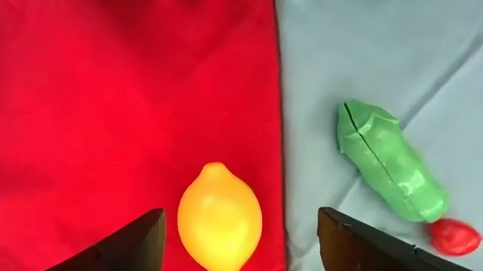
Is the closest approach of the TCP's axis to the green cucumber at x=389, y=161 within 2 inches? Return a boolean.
False
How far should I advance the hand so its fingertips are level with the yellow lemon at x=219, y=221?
The forward distance from the fingertips along the gripper's axis to the yellow lemon at x=219, y=221 is 1.1 inches.
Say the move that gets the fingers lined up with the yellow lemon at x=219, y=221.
Along its own axes, the gripper should go toward the yellow lemon at x=219, y=221 by 0.1 inches left and 0.7 inches down.
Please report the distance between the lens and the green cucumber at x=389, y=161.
Relative to the camera, the green cucumber at x=389, y=161 sits at a depth of 6.6 inches.
